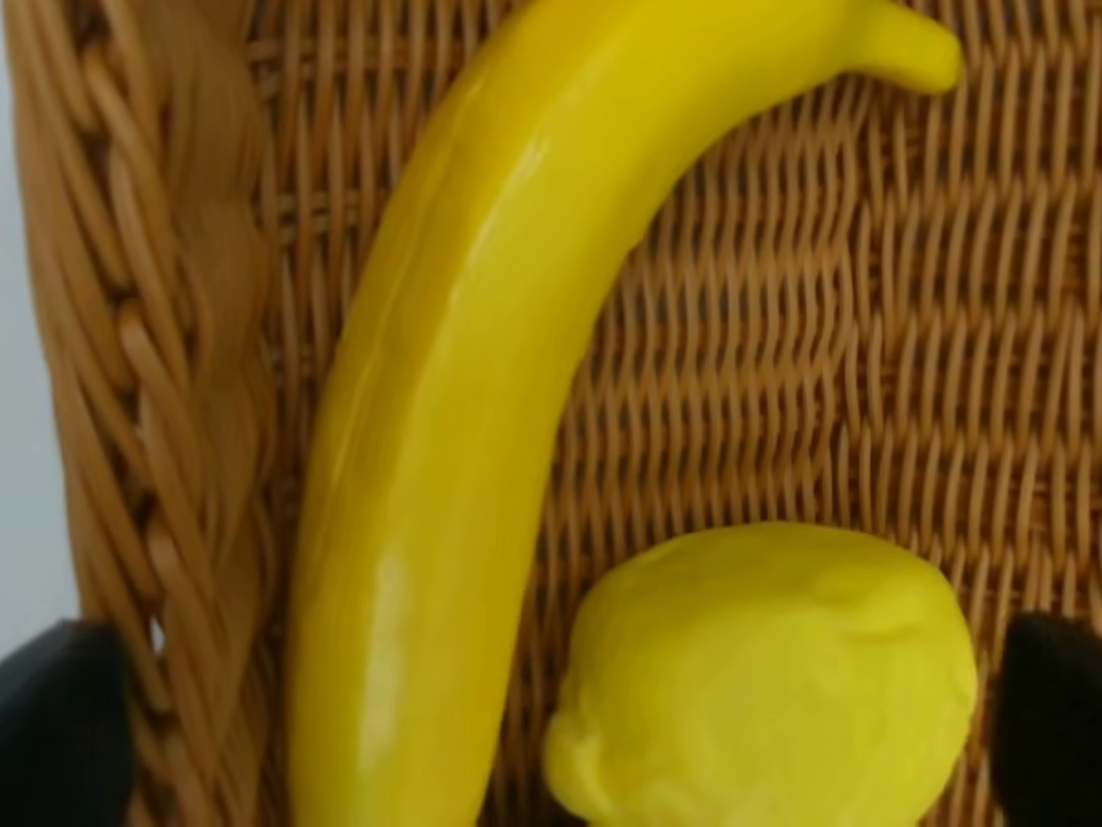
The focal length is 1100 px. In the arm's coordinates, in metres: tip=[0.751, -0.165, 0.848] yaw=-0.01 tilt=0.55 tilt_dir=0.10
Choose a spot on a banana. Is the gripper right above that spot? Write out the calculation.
Banana: pixel (494, 368)
Where the gripper would land: (395, 521)
Error right in the image ~ 0.017 m
Error up in the image ~ 0.020 m
Image right, in the arm's axes = (cos(yaw), sin(yaw)) = (cos(-0.01), sin(-0.01)) = (1.000, -0.010)
Image up, in the arm's axes = (-sin(yaw), cos(yaw)) = (0.010, 1.000)
Move = error right * image right + error up * image up = 0.017 * (1.000, -0.010) + 0.020 * (0.010, 1.000) = (0.017, 0.020) m
New position = tip + move = (0.751, -0.165) + (0.017, 0.020) = (0.768, -0.145) m
Distance to move = sqrt(0.017**2 + 0.020**2) = 0.026 m
Lined up (within 0.02 m)? 0.026 >= 0.02, so no
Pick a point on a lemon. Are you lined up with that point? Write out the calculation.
Lemon: pixel (763, 680)
Where the gripper would land: (395, 521)
Error right in the image ~ 0.052 m
Error up in the image ~ -0.031 m
Image right, in the arm's axes = (cos(yaw), sin(yaw)) = (cos(-0.01), sin(-0.01)) = (1.000, -0.010)
Image up, in the arm's axes = (-sin(yaw), cos(yaw)) = (0.010, 1.000)
Move = error right * image right + error up * image up = 0.052 * (1.000, -0.010) + (-0.031) * (0.010, 1.000) = (0.052, -0.032) m
New position = tip + move = (0.751, -0.165) + (0.052, -0.032) = (0.803, -0.197) m
Distance to move = sqrt(0.052**2 + (-0.032)**2) = 0.061 m
Lined up (within 0.02 m)? 0.061 >= 0.02, so no
